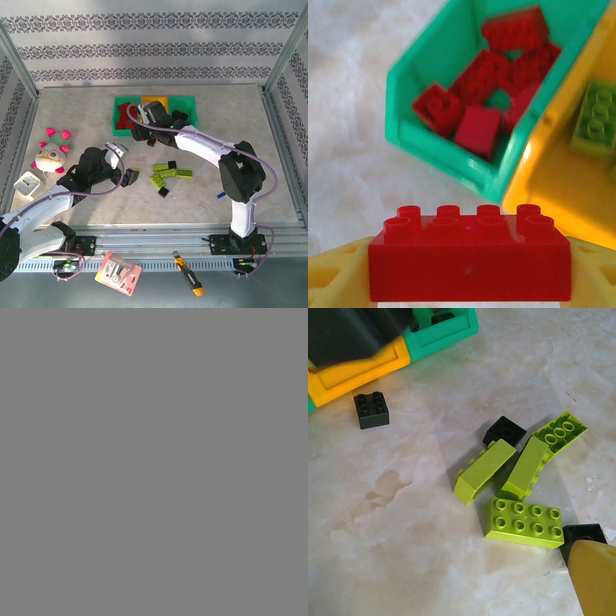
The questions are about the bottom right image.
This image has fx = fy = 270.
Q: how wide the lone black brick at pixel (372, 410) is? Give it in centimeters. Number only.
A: 3.0
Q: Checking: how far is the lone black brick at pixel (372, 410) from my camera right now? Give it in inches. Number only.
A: 10.9
